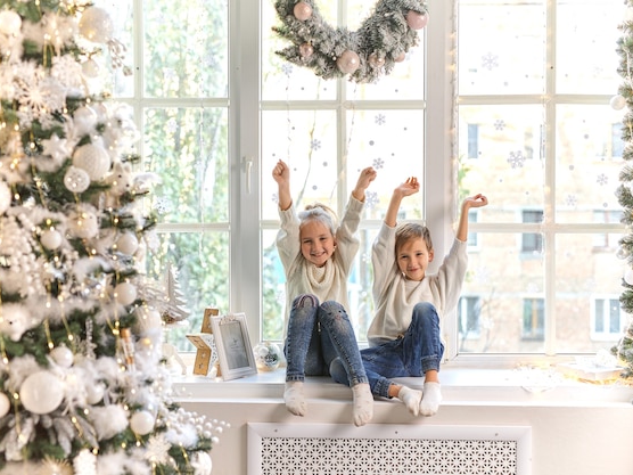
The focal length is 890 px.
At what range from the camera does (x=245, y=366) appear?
2.96 m

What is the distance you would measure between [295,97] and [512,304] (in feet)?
3.46

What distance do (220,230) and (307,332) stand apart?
575 millimetres

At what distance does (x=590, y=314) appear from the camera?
3087 mm

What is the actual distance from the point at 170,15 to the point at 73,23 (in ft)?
3.81

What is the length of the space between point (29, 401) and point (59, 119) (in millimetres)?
628

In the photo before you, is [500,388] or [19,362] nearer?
[19,362]

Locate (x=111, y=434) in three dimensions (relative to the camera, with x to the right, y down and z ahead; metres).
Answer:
(-0.46, 0.44, 2.01)

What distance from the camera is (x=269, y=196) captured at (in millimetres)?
3142

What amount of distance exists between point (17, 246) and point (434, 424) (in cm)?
140

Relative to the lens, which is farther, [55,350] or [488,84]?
[488,84]

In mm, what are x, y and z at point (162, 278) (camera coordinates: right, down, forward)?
(-537, 143, 3098)

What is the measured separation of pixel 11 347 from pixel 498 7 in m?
2.03

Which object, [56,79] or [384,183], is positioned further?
[384,183]

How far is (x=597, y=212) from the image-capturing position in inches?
121

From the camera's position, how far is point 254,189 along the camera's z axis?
10.2 ft

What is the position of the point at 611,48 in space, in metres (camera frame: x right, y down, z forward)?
(1.02, -0.65, 3.07)

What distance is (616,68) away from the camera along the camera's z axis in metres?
3.01

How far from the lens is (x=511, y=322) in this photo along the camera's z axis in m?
3.12

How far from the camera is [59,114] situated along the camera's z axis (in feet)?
6.63

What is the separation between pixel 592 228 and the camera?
10.1ft
